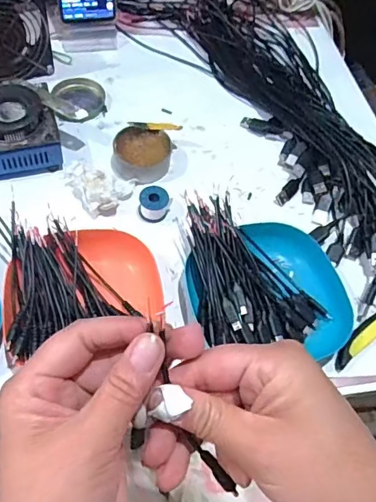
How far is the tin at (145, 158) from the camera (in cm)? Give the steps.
Endpoints: (111, 156), (171, 156)
Physical size ≈ 6.7 cm
Apparent size = 171 - 111 = 60 px
Focal length ≈ 470 px
Depth = focal length · physical size / apparent size = 470 · 6.7 / 60 = 52.5 cm
